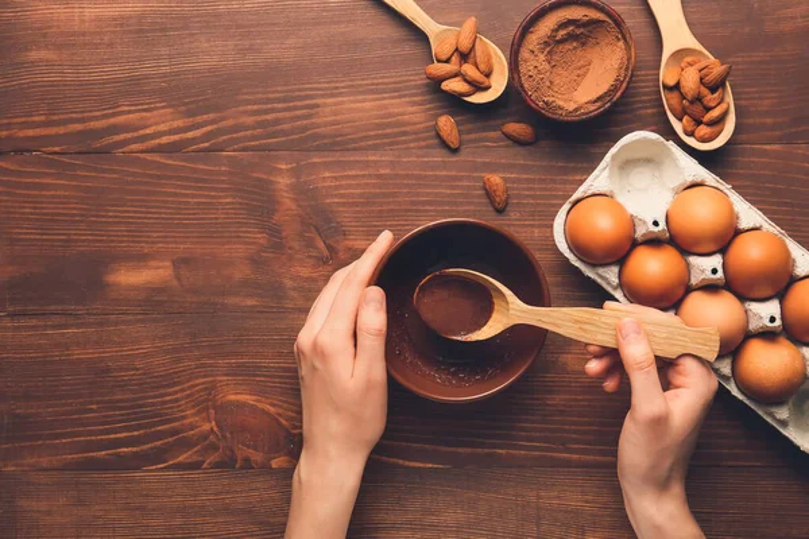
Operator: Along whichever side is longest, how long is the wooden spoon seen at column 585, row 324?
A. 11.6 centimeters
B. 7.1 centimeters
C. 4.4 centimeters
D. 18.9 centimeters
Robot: D
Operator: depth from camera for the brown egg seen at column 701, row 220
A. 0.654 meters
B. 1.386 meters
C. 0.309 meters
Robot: A
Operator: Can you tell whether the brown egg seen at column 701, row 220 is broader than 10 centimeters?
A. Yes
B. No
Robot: B
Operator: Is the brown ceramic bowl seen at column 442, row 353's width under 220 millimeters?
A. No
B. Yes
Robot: B
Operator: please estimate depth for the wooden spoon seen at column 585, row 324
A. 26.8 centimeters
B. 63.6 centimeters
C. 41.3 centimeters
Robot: B
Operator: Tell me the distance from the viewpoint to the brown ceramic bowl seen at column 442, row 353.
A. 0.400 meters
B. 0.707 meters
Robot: B
